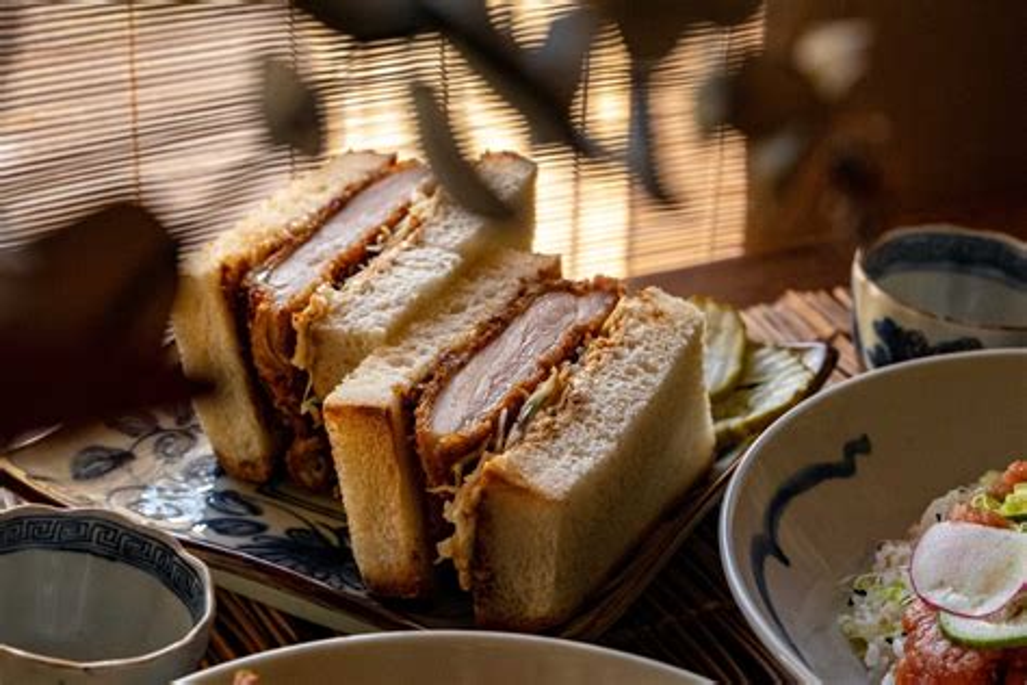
| the katsu sando sandwich near (523, 447) width across | 9 cm. |
| the white bread slice near (388, 423) / the katsu sando sandwich near (523, 447) distance | 4 cm. |
